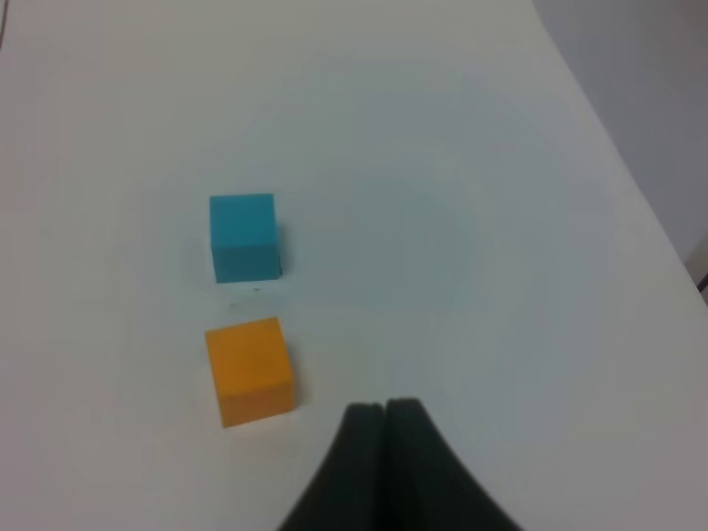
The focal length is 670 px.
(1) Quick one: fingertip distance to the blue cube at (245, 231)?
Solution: The blue cube at (245, 231) lies roughly 307 mm from the fingertips.
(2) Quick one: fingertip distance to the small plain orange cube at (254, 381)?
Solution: The small plain orange cube at (254, 381) lies roughly 240 mm from the fingertips.
